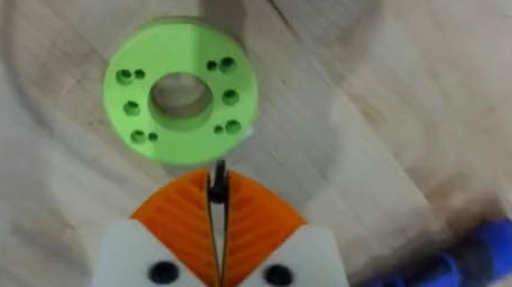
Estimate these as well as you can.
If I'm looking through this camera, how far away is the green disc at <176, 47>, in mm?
~221 millimetres
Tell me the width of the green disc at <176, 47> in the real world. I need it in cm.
~8.7 centimetres
